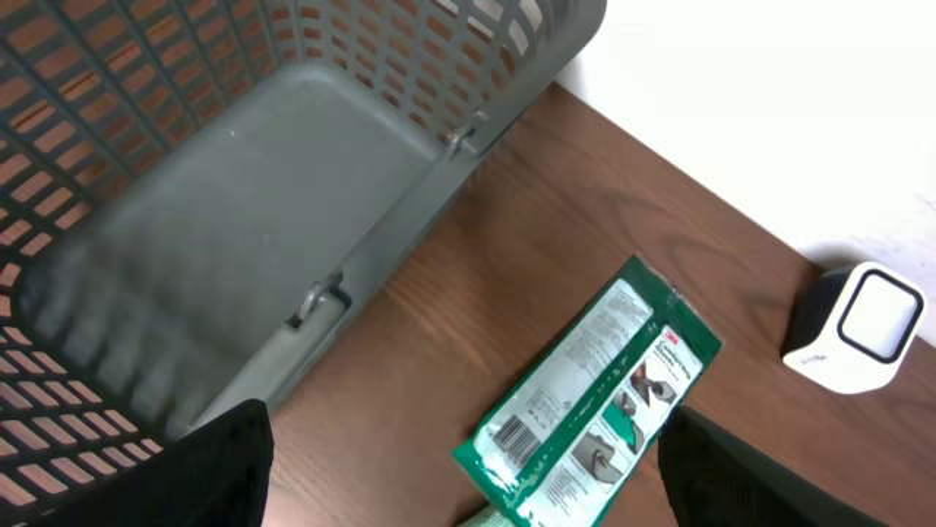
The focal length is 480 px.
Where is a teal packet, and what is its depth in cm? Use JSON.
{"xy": [550, 454], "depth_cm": 42.4}
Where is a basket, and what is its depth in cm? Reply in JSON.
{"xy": [297, 122], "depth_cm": 50.1}
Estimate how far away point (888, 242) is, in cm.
51.1
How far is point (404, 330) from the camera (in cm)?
46.8
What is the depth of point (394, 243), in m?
0.209
